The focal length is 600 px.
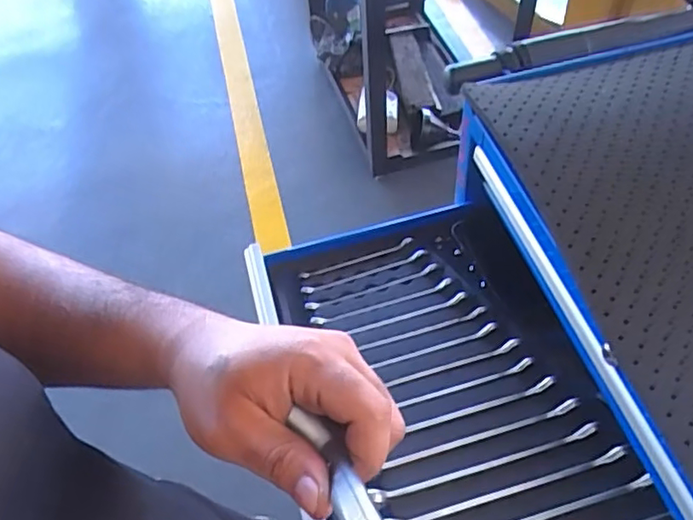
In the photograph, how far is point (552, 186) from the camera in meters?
0.560

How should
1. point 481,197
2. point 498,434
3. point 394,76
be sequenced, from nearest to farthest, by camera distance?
point 498,434 < point 481,197 < point 394,76

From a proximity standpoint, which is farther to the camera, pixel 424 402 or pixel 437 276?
pixel 437 276

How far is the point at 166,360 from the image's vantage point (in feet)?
1.032

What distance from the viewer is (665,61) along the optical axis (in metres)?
0.725

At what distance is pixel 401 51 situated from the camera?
226.1 cm

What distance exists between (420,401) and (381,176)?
4.521ft

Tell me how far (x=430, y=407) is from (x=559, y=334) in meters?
0.169

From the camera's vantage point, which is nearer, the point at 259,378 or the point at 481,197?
the point at 259,378

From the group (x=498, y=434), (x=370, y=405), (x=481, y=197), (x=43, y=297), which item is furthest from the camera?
(x=481, y=197)

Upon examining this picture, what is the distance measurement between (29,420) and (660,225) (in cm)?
52.0

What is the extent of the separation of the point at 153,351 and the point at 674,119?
58.2cm

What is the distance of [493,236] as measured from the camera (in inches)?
28.91

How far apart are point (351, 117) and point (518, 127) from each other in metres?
1.550

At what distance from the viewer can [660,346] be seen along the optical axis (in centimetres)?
48.1

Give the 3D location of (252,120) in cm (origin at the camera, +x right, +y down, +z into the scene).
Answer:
(-36.0, -53.7, 231.1)

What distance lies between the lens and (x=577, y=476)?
58.0 centimetres

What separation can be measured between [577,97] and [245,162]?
162.3 cm

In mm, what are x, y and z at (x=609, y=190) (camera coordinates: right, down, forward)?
(249, -66, 563)

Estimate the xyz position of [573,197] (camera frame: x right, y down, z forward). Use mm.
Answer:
(212, -59, 555)

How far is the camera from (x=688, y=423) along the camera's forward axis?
1.453 ft

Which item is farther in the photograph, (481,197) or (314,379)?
(481,197)

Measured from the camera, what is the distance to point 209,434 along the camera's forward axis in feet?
0.908
